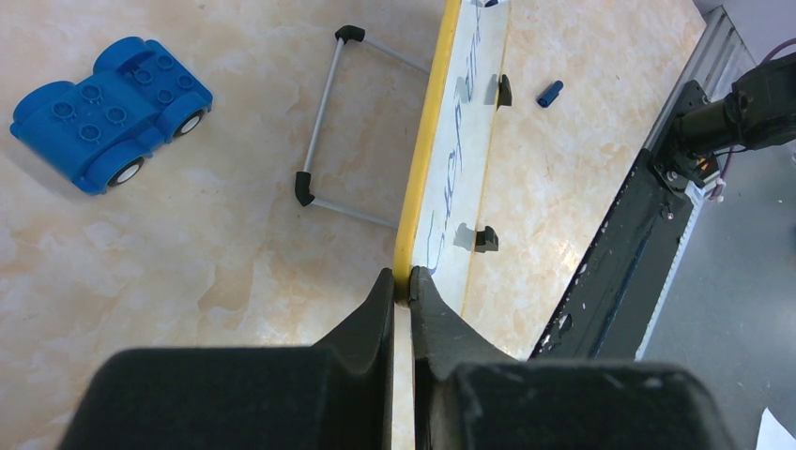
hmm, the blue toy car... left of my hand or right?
Left.
